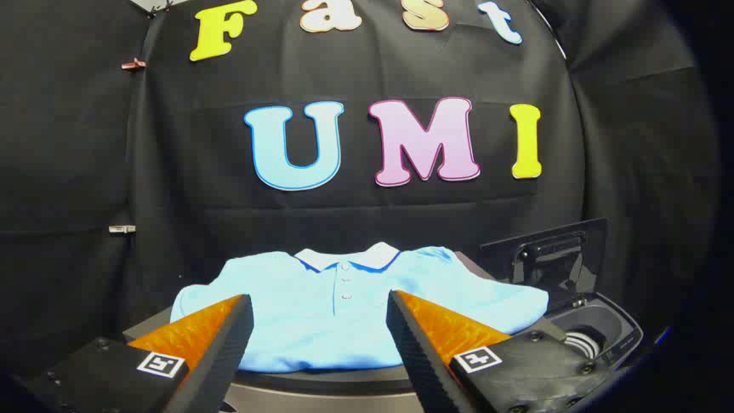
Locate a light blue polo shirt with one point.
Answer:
(321, 315)

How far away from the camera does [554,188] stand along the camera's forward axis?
92.8 cm

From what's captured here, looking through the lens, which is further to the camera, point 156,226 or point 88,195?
point 156,226

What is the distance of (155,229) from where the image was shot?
78.3 cm

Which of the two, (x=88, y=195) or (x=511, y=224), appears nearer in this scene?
(x=88, y=195)

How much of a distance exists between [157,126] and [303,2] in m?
0.81

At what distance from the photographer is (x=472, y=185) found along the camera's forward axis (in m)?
0.91

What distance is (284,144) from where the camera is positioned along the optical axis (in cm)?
84.1

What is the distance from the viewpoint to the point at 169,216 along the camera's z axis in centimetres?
82.9

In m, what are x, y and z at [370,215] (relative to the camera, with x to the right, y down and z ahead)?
(0.012, 0.032, 0.899)

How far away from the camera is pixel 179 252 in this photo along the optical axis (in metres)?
0.85

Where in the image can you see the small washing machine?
(598,335)

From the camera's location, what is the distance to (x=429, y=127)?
34.43 inches

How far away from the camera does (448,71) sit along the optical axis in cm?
84.4

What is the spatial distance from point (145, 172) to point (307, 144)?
62.3cm

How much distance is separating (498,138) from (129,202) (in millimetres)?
1397

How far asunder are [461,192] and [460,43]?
25.57 inches

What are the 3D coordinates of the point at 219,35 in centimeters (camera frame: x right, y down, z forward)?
(-54.0, -74.3, 73.1)
